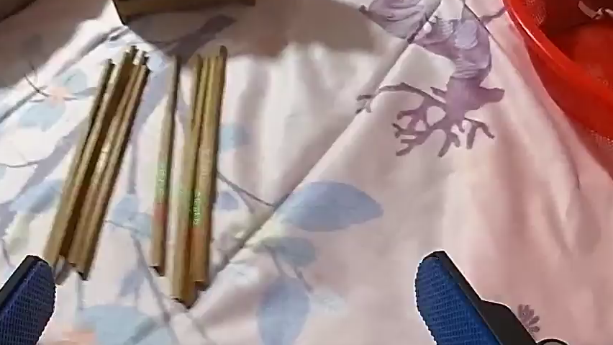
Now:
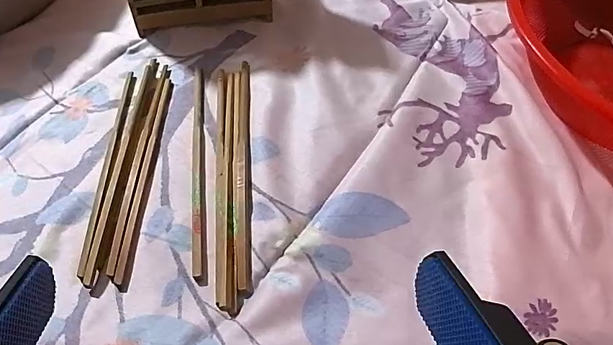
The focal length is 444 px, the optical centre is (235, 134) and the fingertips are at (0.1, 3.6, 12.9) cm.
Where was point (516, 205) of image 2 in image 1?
[502, 199]
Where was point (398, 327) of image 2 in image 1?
[361, 328]
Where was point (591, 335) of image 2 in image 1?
out of view
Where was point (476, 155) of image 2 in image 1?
[461, 144]
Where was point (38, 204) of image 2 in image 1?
[13, 192]
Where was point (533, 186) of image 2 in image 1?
[523, 178]
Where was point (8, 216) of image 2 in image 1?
out of view
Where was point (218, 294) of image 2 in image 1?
[175, 285]
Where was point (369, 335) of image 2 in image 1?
[327, 336]
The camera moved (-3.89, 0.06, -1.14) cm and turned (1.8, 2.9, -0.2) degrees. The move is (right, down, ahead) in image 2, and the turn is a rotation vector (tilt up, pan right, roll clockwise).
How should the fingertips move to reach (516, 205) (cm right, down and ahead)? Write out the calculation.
Same point in image 1: (502, 199)
Lens distortion: too large to triangulate
Estimated depth ≈ 26.8 cm
Right of the camera ≈ 20.0 cm
Down from the camera ≈ 5.1 cm
Offset = (right, down, depth) - fingertips = (20.0, 5.1, 26.8) - (0.1, 3.6, 12.9) = (19.9, 1.5, 13.9) cm
Would the fingertips close on that exact spot? no
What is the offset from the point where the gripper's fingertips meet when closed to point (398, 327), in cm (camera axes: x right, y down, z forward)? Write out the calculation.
Same point in image 1: (361, 328)
Lens distortion: too large to triangulate
Estimated depth ≈ 23.2 cm
Right of the camera ≈ 9.7 cm
Down from the camera ≈ 11.4 cm
Offset = (right, down, depth) - fingertips = (9.7, 11.4, 23.2) - (0.1, 3.6, 12.9) = (9.6, 7.8, 10.3) cm
Would the fingertips close on that exact spot? no
